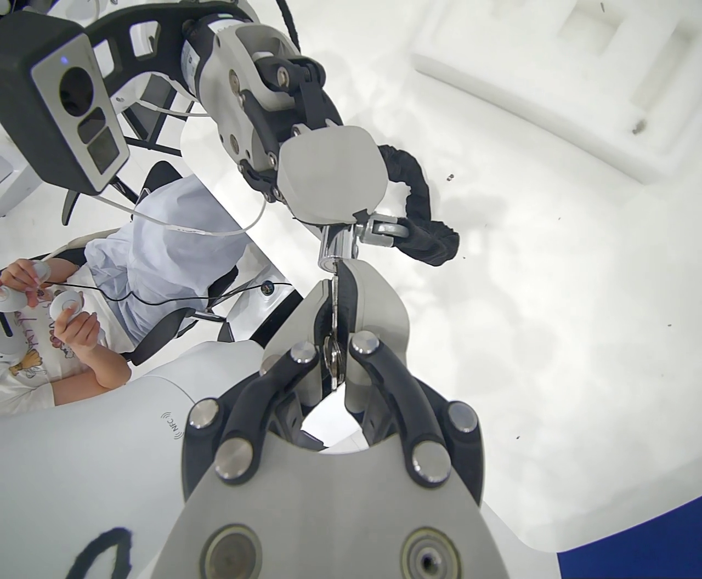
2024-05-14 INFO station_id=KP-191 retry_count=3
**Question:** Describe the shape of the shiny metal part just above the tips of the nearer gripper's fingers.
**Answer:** It is roughly cylindrical.

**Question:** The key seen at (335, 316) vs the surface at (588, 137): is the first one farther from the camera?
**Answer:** No

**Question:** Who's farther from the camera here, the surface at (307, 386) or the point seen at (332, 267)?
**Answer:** The point seen at (332, 267)

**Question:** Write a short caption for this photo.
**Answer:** Two robot grippers working above a white table

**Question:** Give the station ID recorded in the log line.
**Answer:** KP-191

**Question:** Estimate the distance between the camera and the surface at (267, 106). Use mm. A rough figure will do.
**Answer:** Approximately 126 mm

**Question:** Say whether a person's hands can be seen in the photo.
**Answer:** Yes, a person's hands are visible on the left.

